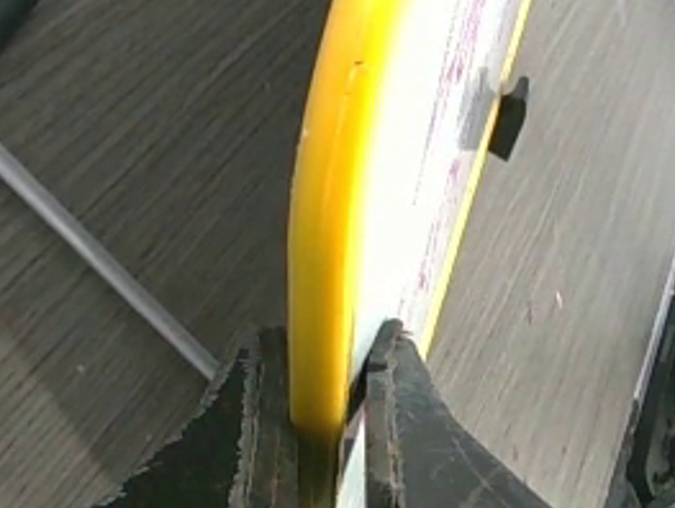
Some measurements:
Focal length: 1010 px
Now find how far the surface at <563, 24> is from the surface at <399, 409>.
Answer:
My estimate is 431 mm.
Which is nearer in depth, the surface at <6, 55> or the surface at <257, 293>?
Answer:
It looks like the surface at <6, 55> is nearer.
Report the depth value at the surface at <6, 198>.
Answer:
About 210 mm from the camera.
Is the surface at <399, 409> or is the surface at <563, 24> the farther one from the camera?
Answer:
The farther one is the surface at <563, 24>.
